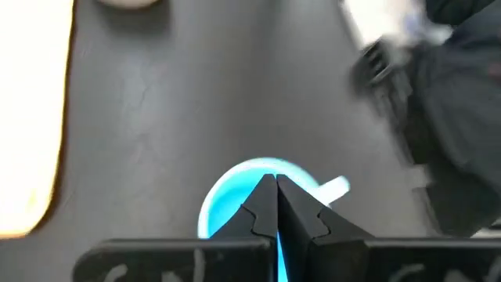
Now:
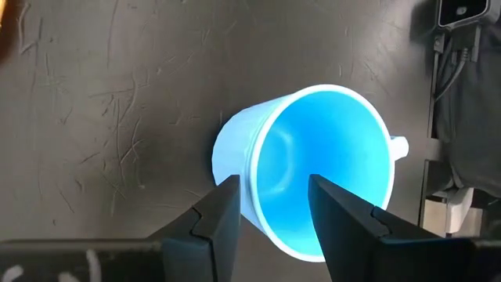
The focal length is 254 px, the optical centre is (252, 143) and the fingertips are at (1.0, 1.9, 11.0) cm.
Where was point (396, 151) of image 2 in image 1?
[325, 195]
